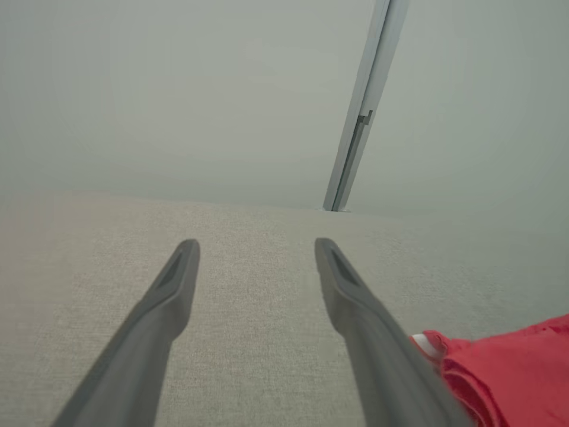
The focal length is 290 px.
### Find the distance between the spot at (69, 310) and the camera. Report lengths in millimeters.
I'd say 231 millimeters.

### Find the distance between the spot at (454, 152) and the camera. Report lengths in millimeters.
I'd say 829 millimeters.

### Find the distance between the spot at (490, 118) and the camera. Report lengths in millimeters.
I'd say 795 millimeters.

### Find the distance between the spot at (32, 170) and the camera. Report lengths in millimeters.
I'd say 620 millimeters.

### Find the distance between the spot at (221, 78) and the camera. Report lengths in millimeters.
I'd say 619 millimeters.

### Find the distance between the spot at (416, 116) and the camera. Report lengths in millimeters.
I'd say 766 millimeters.

